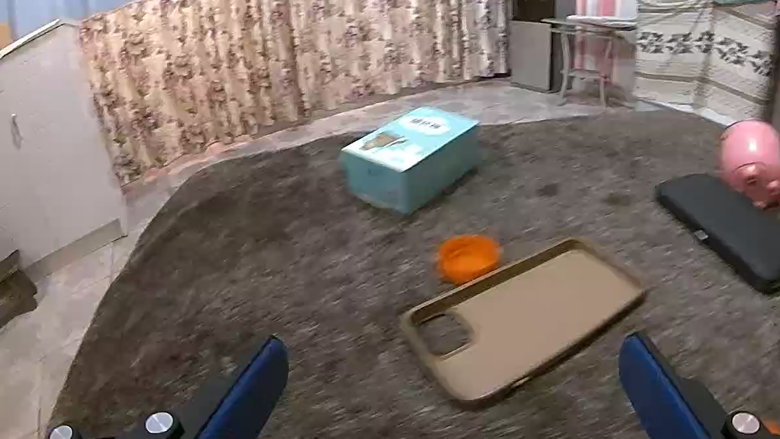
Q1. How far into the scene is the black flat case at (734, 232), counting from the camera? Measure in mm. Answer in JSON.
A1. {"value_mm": 268}

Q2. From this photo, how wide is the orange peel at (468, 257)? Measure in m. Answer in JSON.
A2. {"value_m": 0.046}

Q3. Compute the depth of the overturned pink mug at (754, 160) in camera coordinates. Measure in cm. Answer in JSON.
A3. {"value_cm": 30.1}

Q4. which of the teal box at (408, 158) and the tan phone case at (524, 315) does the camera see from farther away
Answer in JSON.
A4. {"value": "teal box"}

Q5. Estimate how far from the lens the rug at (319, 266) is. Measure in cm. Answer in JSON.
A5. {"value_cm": 27.7}

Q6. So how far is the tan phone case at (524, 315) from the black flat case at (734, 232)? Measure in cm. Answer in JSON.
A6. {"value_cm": 19.3}

